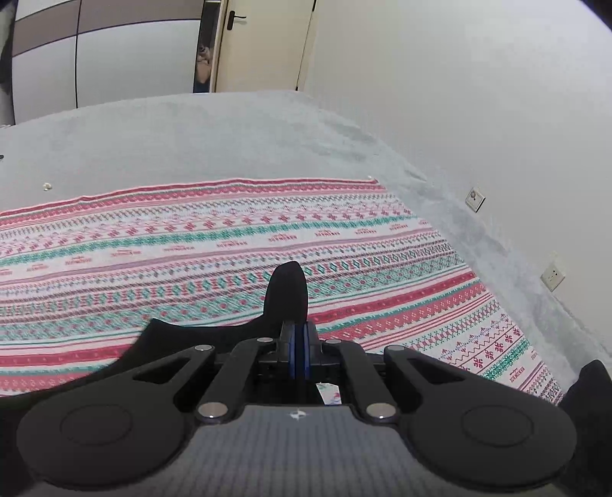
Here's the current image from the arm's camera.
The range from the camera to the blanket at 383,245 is 42.0 cm.
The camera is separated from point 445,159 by 121.1 cm.
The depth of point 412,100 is 129.1 cm.
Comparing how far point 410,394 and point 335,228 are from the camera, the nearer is point 410,394.
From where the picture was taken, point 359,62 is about 157.3 cm away.
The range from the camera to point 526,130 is 78.5 cm.
